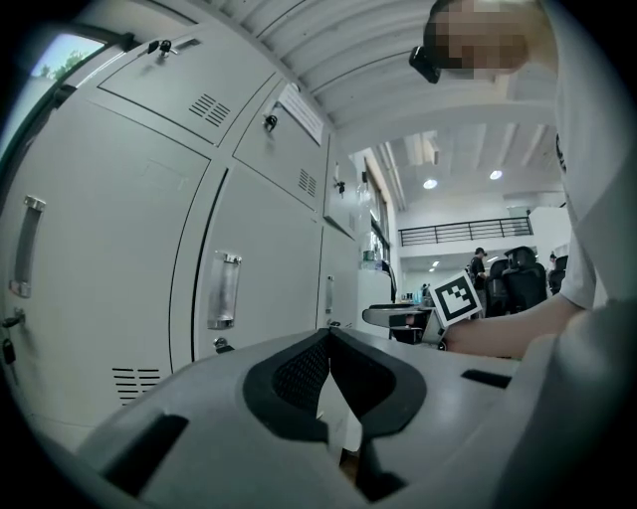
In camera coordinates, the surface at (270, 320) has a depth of 0.260 m.
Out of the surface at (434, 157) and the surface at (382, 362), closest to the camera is the surface at (382, 362).
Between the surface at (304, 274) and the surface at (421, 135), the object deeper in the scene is the surface at (421, 135).
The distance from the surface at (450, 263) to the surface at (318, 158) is 6.563 m.
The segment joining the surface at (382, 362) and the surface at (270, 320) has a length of 0.246 m.
